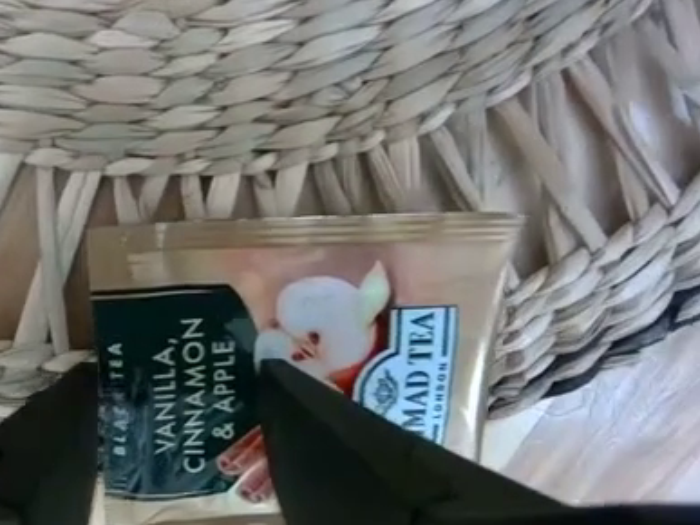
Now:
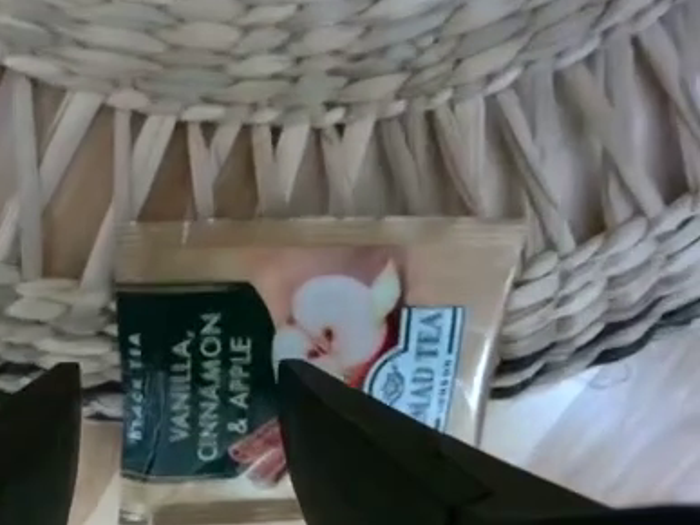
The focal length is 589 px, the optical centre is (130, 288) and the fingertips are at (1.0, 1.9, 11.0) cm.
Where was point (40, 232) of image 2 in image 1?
out of view
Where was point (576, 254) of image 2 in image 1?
[520, 289]
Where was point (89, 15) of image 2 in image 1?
[1, 75]
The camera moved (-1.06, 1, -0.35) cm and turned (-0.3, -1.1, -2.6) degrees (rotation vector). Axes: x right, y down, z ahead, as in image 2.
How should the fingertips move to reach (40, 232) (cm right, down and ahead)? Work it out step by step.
Match in image 1: out of view, so can't triangulate
Estimated depth ~ 11.0 cm
Right of the camera = (x - centre x) * depth / focal length = (40 - 130) * 11.0 / 589 = -1.7 cm
Down from the camera = (y - centre y) * depth / focal length = (232 - 288) * 11.0 / 589 = -1.0 cm
From the fingertips = (right, down, depth) - fingertips = (-1.7, -1.0, 11.0) - (1.0, 1.9, 11.0) = (-2.7, -2.9, 0.0) cm
Between the fingers? no
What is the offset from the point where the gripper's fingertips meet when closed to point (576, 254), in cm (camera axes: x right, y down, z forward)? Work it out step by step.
Match in image 1: (520, 289)
Lens distortion: small
With the camera's turn undone = (520, 289) rotated by (0.3, 1.1, 2.6) degrees = (536, 304)
Disparity in y = 304 - 254 = 50 px
Pixels from centre = 304 - 288 = 16 px
Depth = (focal length * move down - pixels from centre * move ahead) / disparity = (589 * 1 - 16 * (-0.35)) / 50 = (589 - (-5.6)) / 50 = 594.6 / 50 = 11.9 cm
Right of the camera ~ 9.2 cm
Down from the camera ~ -0.7 cm
From the fingertips = (right, down, depth) - fingertips = (9.2, -0.7, 11.9) - (1.0, 1.9, 11.0) = (8.2, -2.6, 0.9) cm
Between the fingers? no
